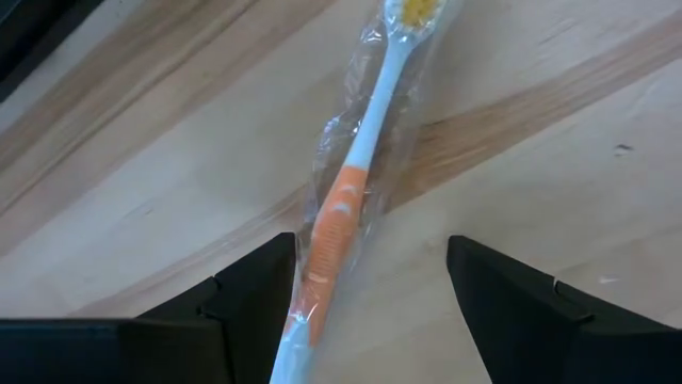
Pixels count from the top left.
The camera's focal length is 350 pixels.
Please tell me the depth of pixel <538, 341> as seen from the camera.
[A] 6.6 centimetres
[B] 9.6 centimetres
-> A
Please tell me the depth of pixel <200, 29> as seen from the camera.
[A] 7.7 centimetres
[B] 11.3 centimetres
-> A
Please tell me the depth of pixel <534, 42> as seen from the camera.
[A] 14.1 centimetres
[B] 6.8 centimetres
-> B
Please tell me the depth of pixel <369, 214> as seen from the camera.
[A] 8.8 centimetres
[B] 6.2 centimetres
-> A
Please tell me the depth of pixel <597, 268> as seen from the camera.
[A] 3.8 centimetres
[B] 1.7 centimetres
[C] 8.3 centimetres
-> C
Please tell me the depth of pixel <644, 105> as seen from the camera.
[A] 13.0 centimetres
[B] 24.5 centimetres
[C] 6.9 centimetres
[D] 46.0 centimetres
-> C
